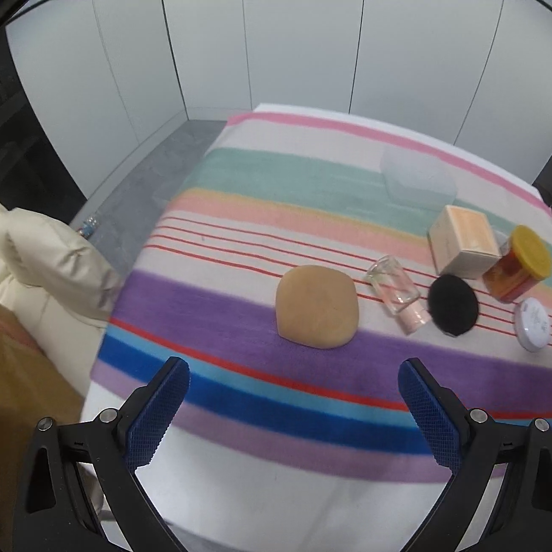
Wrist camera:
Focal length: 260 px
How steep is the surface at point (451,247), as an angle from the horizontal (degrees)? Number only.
87
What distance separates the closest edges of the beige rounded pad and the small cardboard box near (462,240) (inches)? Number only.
3.3
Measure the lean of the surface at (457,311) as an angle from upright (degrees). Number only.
84
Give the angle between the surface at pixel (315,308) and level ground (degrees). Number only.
4
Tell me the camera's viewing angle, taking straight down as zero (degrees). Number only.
29
